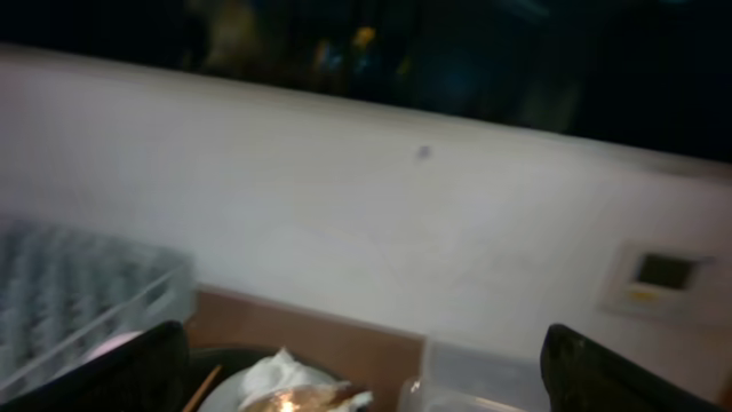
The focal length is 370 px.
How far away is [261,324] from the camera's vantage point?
648 mm

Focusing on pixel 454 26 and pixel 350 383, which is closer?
pixel 350 383

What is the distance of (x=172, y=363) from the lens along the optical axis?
0.287 feet

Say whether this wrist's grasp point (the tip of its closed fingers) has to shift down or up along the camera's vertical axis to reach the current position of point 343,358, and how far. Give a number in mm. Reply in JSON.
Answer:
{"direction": "down", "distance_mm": 213}

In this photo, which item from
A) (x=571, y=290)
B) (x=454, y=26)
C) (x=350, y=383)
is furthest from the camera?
(x=571, y=290)

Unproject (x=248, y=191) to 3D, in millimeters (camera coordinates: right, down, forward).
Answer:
(-206, -24, 672)

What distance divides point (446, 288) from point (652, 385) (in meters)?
0.622

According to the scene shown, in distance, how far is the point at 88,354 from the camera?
1.420 feet

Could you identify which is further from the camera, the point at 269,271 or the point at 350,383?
the point at 269,271

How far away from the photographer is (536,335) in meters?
0.663

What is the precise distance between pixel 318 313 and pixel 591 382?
2.204 feet

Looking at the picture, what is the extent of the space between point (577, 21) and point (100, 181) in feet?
2.843

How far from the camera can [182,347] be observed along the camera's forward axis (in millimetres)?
94

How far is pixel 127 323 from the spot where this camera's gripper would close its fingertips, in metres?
0.515

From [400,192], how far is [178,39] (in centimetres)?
46.2

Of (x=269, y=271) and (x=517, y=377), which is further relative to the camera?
(x=269, y=271)

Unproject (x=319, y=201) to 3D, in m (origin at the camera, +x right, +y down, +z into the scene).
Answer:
(-0.076, -0.005, 0.657)

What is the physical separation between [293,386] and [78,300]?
1.278ft

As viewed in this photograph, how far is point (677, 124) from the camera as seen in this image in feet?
1.796

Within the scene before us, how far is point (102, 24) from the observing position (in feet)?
2.120

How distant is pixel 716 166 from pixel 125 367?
2.505 ft

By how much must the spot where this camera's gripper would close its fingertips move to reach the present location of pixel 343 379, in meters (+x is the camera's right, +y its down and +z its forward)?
(-0.028, 0.227, 0.461)

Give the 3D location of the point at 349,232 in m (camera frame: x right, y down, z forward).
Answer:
(-0.024, 0.050, 0.664)

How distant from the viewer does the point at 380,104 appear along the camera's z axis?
60.6 centimetres

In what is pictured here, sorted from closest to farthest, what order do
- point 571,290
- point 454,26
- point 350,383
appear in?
point 350,383, point 454,26, point 571,290

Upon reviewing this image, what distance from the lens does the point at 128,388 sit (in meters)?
0.072

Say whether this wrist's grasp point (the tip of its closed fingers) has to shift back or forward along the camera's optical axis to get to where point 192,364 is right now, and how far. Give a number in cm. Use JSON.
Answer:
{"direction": "forward", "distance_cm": 42.2}
